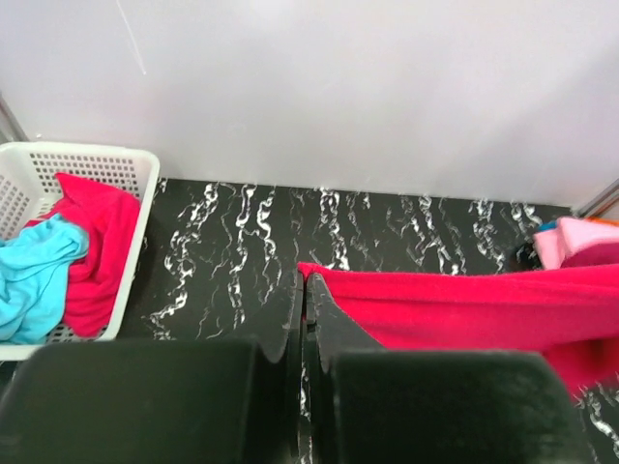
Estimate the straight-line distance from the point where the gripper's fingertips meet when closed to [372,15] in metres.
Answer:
0.480

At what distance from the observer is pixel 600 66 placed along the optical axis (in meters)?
0.585

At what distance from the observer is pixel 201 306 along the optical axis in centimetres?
60.5

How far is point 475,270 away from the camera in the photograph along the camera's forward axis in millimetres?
735

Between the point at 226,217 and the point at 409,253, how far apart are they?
357 mm

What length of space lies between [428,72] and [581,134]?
1.174ft

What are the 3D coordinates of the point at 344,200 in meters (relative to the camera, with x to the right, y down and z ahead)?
(0.070, -0.073, 0.784)

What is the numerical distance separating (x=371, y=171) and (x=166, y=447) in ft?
2.471

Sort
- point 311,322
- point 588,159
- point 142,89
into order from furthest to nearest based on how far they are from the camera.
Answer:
point 588,159 > point 142,89 > point 311,322

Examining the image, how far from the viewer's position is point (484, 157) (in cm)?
73.9

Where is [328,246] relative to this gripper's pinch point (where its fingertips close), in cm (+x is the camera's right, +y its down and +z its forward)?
(3.5, 0.2, 56.1)

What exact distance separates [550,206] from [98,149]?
95.5 cm

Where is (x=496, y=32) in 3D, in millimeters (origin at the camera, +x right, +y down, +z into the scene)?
(264, -289, 530)

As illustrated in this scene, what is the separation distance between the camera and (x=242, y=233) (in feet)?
2.284

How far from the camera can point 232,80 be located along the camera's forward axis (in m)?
0.570

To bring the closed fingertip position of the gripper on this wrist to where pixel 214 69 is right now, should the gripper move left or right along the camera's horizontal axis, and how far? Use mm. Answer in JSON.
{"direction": "left", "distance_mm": 140}

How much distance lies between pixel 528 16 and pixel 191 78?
487 millimetres

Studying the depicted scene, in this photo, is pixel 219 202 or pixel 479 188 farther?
pixel 479 188

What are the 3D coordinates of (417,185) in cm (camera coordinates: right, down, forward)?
(22.5, -10.7, 79.7)

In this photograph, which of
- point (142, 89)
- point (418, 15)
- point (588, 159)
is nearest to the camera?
point (418, 15)

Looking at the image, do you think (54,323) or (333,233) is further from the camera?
(333,233)

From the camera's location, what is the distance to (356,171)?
0.753 metres

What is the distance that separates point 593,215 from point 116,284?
101.4 centimetres

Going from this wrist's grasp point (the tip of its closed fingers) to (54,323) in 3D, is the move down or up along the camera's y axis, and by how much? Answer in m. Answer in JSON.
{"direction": "down", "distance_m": 0.103}

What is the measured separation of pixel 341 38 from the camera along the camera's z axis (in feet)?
1.720

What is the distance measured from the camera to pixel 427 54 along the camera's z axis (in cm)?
55.3
